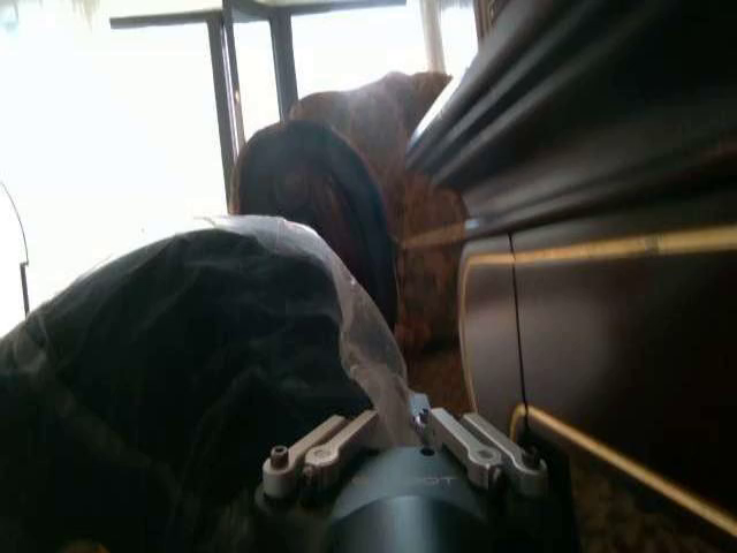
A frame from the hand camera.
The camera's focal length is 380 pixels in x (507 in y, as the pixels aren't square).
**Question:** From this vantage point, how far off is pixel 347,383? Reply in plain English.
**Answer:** The distance from the camera to pixel 347,383 is 213 mm.

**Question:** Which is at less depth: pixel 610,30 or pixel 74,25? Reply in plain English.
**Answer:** The nearer to the camera, of pixel 610,30 and pixel 74,25, is pixel 610,30.

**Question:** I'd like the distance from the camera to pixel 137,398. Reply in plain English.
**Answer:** From where the picture was taken, pixel 137,398 is about 198 mm away.

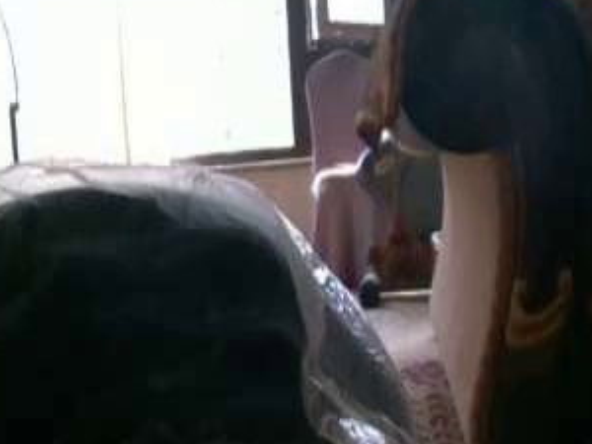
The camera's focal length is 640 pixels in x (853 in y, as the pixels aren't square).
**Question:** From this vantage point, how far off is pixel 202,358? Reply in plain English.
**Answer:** The distance from the camera to pixel 202,358 is 226 mm.

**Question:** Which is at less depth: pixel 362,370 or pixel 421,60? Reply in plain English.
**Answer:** The nearer to the camera, of pixel 362,370 and pixel 421,60, is pixel 362,370.

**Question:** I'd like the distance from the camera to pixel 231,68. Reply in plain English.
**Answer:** From where the picture was taken, pixel 231,68 is about 3685 mm away.

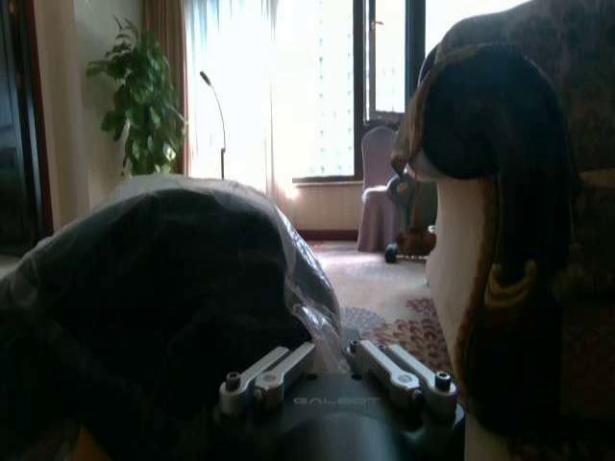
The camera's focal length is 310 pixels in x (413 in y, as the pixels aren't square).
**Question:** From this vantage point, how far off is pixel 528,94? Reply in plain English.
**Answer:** The distance from the camera to pixel 528,94 is 639 mm.

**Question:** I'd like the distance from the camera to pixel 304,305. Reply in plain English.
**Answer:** From where the picture was taken, pixel 304,305 is about 211 mm away.

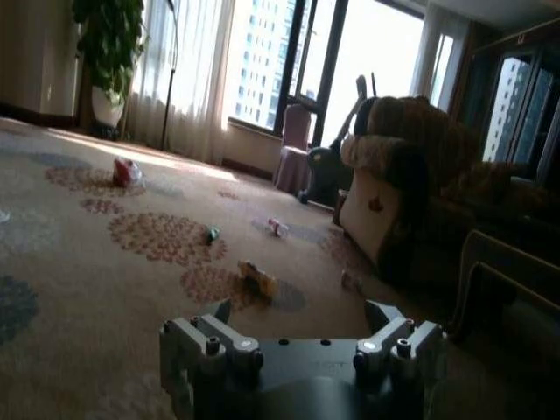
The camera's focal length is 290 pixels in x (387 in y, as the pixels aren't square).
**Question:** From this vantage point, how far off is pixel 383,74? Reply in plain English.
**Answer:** The distance from the camera to pixel 383,74 is 4161 mm.

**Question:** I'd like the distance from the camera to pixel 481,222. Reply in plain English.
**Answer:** From where the picture was taken, pixel 481,222 is about 1244 mm away.

